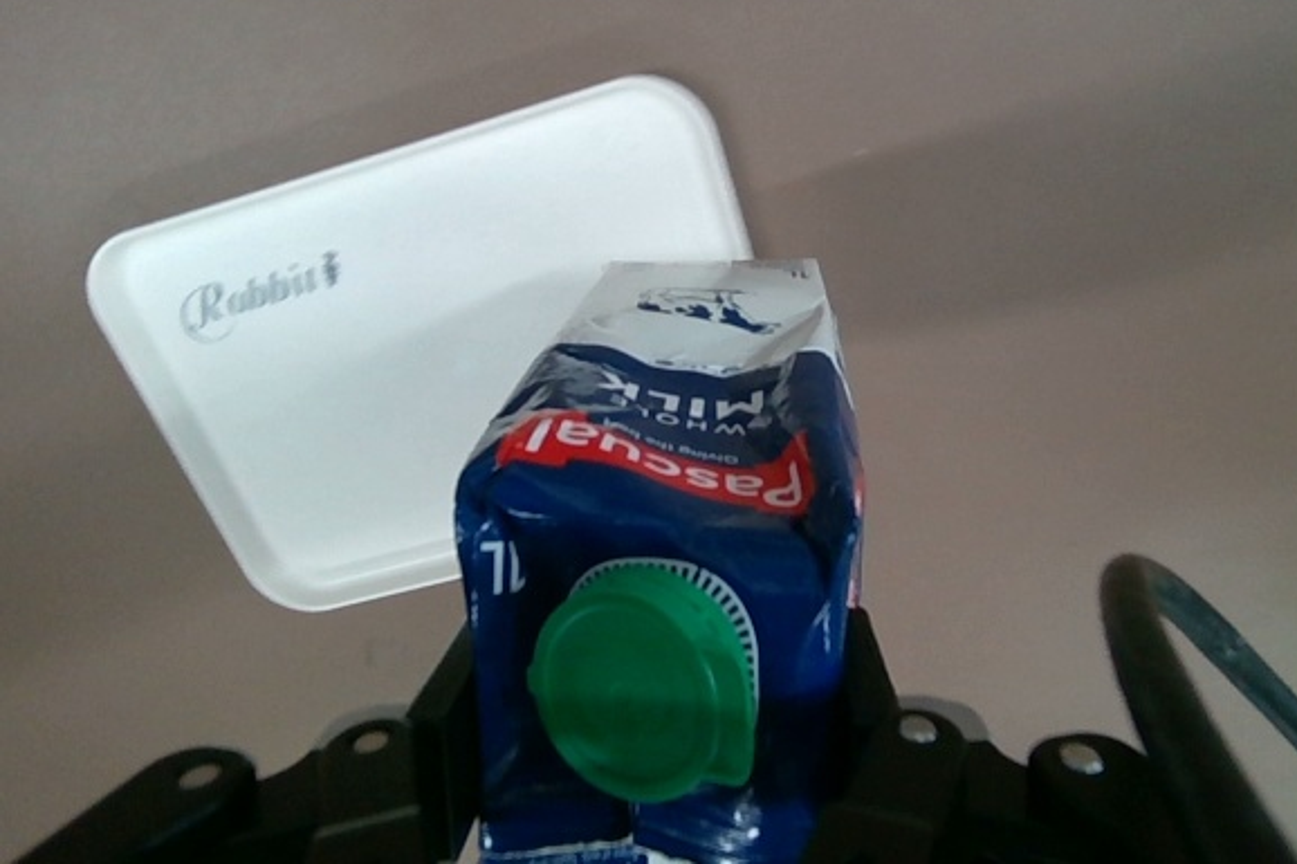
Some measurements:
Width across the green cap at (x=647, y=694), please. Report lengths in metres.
About 0.032 m, judging by the image.
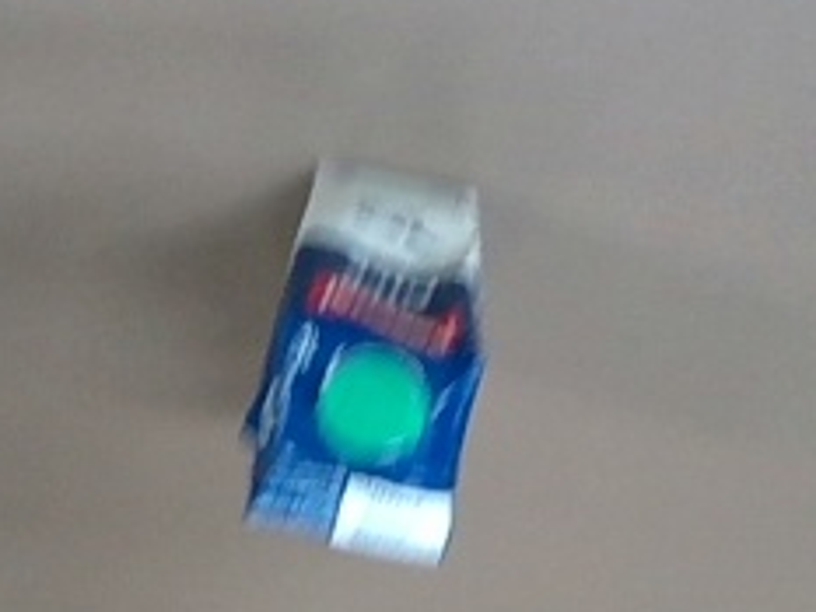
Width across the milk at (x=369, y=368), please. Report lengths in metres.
About 0.072 m, judging by the image.
